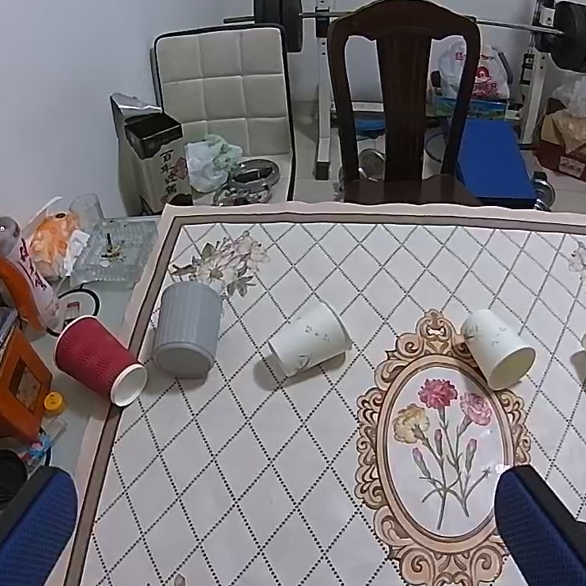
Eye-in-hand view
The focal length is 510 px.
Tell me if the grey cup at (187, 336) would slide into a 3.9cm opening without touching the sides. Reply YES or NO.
NO.
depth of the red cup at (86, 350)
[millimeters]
~609mm.
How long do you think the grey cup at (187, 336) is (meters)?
~0.128m.
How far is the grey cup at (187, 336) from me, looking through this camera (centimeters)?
~61.2cm.
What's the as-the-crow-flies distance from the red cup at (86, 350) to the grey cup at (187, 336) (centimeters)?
~13.5cm.
